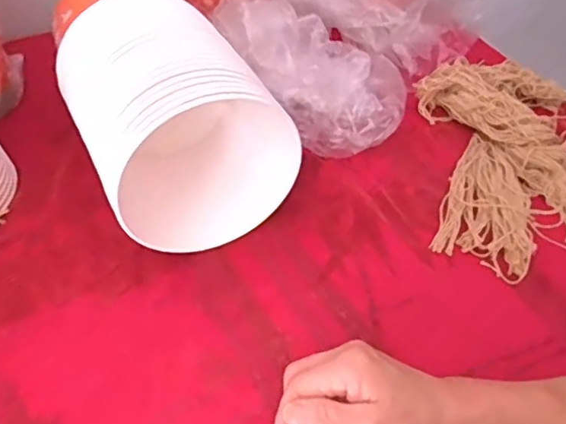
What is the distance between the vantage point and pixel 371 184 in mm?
571

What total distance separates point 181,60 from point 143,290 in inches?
8.22

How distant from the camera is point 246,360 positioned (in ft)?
1.485

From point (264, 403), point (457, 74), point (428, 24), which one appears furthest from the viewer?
point (428, 24)

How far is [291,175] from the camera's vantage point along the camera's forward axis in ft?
1.629

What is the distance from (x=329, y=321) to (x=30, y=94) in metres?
0.467

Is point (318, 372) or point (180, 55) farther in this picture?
point (180, 55)

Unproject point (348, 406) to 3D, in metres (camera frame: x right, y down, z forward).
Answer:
(0.043, 0.127, 0.353)

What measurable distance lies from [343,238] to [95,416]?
0.833ft

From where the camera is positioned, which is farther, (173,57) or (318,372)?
(173,57)

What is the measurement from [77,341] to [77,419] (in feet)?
0.216

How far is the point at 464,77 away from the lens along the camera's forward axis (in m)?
0.607

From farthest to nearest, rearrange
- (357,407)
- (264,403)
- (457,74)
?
1. (457,74)
2. (264,403)
3. (357,407)

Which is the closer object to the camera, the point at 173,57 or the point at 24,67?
the point at 173,57

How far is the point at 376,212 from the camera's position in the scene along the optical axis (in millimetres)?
542

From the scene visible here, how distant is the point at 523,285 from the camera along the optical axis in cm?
47.7

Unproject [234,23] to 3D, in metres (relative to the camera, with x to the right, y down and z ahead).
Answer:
(-0.047, -0.189, 0.548)

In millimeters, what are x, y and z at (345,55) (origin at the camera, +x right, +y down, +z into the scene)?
(72, -182, 622)

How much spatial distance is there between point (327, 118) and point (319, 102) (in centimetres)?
2.4

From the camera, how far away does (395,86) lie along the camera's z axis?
0.601 metres

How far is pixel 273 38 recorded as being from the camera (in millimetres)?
544

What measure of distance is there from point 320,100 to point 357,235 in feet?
0.533

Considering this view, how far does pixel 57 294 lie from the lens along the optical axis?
505mm
